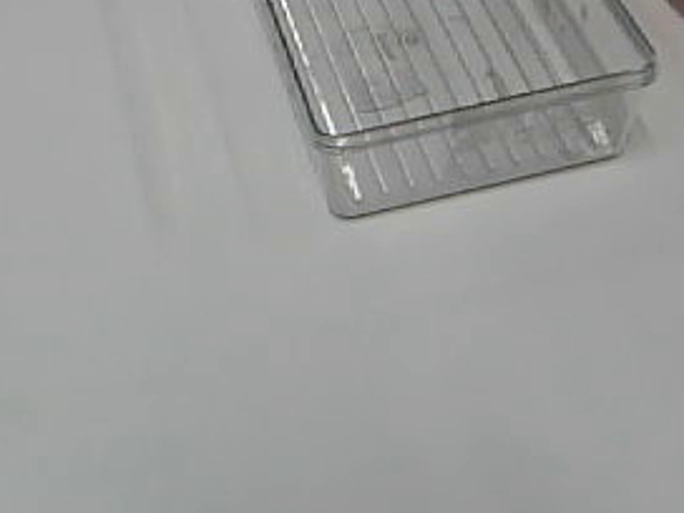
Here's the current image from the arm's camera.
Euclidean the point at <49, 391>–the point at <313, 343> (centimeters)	9.3
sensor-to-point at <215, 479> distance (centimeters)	40.7
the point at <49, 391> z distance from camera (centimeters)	43.1
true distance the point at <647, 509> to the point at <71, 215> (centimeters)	24.0
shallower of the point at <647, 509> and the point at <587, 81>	point at <647, 509>
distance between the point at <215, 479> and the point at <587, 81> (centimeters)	19.7
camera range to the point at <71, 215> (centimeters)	48.4
